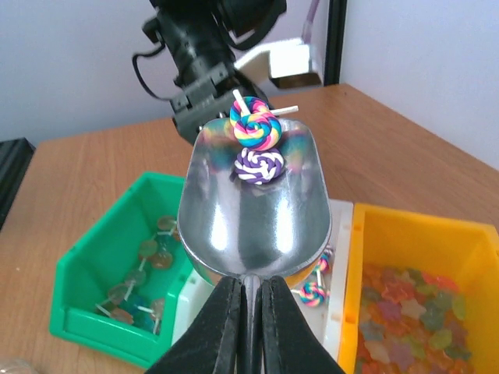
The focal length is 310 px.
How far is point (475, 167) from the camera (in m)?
0.459
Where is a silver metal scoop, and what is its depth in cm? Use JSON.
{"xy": [245, 231], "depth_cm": 12.6}
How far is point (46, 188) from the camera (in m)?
0.487
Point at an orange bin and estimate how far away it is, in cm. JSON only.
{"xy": [456, 249], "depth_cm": 28.3}
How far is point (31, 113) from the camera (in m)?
0.623
